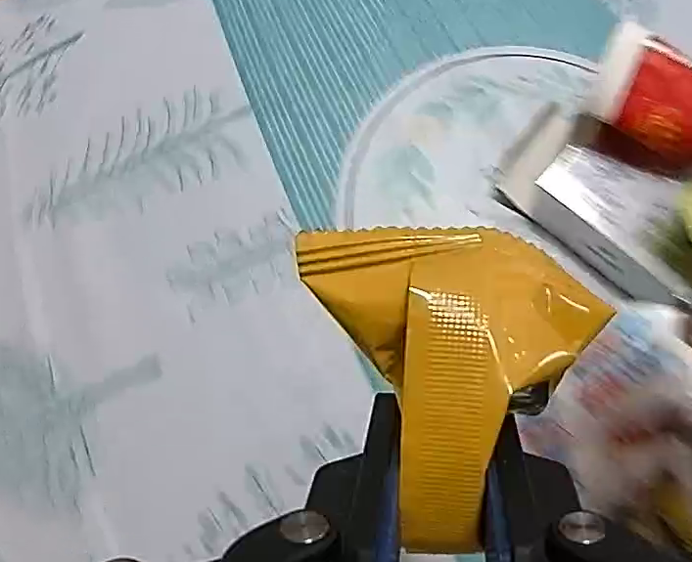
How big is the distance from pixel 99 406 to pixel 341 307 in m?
0.203

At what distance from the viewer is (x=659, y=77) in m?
0.250

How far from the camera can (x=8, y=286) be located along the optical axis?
11.52 inches

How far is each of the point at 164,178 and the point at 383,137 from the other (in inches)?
4.58

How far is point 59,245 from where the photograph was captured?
29.8 centimetres

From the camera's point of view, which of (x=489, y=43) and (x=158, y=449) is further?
(x=489, y=43)

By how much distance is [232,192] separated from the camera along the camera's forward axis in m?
0.300

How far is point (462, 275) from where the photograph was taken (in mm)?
107

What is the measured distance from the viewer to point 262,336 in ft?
0.908

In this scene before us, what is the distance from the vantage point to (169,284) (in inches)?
11.30

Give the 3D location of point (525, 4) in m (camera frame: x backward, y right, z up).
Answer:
(-0.329, 0.106, 0.170)

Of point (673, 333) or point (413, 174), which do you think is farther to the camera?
point (413, 174)

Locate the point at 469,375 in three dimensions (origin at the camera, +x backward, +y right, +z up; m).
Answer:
(-0.100, 0.021, -0.016)

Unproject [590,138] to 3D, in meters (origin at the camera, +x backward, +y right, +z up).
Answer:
(-0.277, 0.121, 0.071)

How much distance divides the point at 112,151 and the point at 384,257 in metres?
0.251

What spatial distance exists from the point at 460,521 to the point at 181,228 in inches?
9.18

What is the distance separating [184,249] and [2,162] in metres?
0.141

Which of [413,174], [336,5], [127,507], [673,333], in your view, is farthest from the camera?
[336,5]

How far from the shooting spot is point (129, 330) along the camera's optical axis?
0.281m

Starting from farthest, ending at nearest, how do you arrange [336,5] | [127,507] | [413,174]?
[336,5] → [413,174] → [127,507]

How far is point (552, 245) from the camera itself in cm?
28.2

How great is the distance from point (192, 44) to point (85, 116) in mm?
76

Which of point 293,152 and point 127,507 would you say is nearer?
point 127,507
